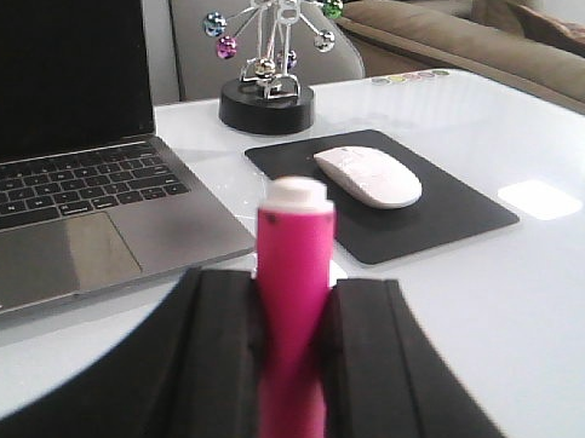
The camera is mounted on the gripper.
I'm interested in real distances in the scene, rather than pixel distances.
As the crow flies, the point at (469, 326) to the point at (567, 24) is 115.8 cm.
Relative to the camera, the point at (426, 80) sits at a depth of 83.1 cm.
As the crow flies, the point at (409, 190) to the point at (130, 395) is 43.9 cm.
A string stretched from the point at (426, 80) to the point at (287, 98) would measure 28.7 cm.
The camera is separated from the point at (130, 395) by 7.6 cm.
